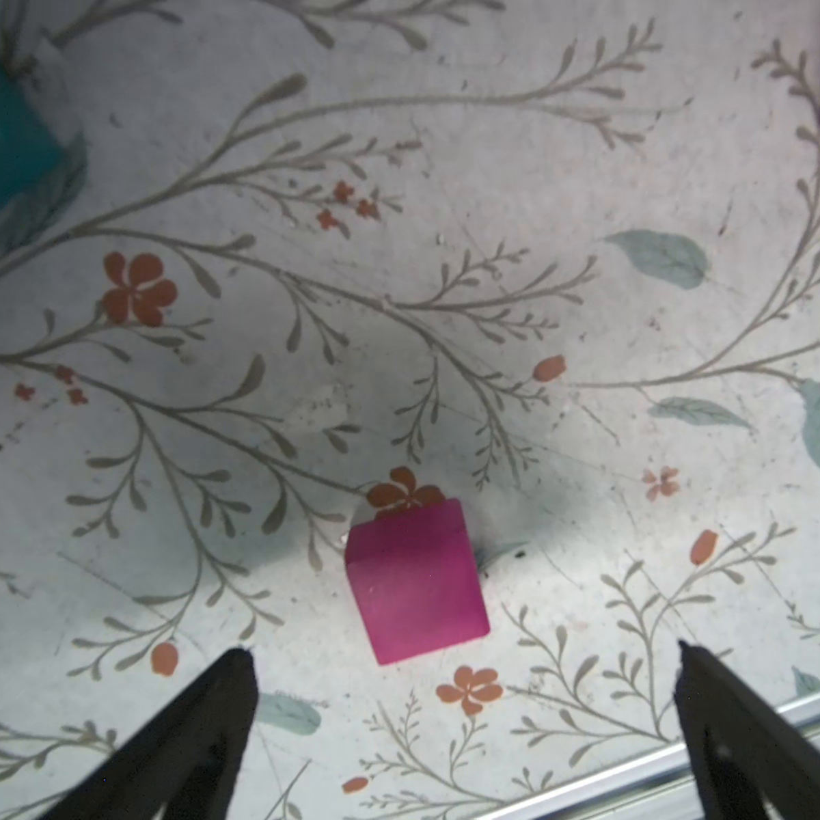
What two moves in the plane perpendicular to the gripper's axis would put the TCP in line with the short magenta cube near (410, 565) (m)? Answer: 0.012 m left, 0.011 m up
In gripper-forward terms, how far away is the short magenta cube near (410, 565) from the tips (m)? Answer: 0.017 m
